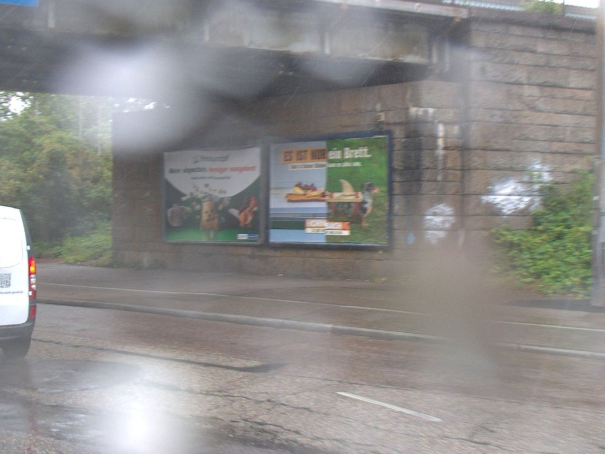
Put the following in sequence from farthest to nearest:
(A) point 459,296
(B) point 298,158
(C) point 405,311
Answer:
(B) point 298,158 > (A) point 459,296 > (C) point 405,311

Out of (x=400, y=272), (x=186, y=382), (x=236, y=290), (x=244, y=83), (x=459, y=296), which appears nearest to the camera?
(x=186, y=382)

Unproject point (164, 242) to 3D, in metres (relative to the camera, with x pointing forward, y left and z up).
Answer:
(23.07, 4.15, -0.44)

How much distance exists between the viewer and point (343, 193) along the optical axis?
19327 millimetres

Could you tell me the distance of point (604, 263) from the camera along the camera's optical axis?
46.5ft

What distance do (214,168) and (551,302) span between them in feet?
34.9

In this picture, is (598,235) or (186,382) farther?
(598,235)

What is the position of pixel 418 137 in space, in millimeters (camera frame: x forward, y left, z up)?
(18219, -2775, 2031)

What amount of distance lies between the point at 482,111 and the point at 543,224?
2972 millimetres

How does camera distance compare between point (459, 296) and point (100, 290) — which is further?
point (100, 290)

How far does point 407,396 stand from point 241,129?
14.9m

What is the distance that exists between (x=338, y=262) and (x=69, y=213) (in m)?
16.6

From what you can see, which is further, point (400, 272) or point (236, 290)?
point (400, 272)

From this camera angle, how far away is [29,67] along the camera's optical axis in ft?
63.8

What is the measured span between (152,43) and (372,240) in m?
6.82

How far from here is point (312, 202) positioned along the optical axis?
65.0 feet

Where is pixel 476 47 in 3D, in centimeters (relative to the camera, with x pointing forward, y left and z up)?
(1825, -418, 410)

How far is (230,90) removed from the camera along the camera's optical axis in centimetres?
2332

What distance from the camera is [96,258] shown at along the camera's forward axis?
85.3ft

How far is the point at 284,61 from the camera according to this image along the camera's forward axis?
21.3m

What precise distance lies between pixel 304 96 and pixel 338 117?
1.20 meters

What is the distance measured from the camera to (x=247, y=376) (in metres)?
8.20

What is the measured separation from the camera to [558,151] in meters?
19.1
